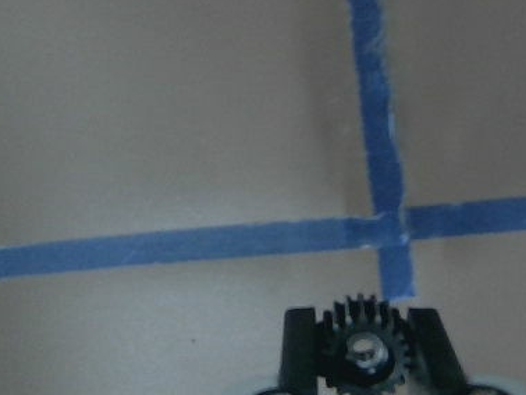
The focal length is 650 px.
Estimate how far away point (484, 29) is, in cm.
17.8
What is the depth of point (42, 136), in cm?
19.1
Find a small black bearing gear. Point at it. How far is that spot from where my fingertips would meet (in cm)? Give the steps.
Where the fingertips would meet: at (360, 349), depth: about 16.0 cm
Small black bearing gear: at (363, 352), depth: about 13.9 cm
Ahead = object depth - fingertip depth = 13.9 - 16.0 = -2.1 cm
Right of the fingertips: about -0.1 cm
Down from the fingertips: about -0.7 cm
Straight-line distance = sqrt(ahead^2 + right^2 + down^2) = sqrt((-2.1)^2 + (-0.1)^2 + (-0.7)^2) = 2.2 cm
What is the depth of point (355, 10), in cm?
18.0
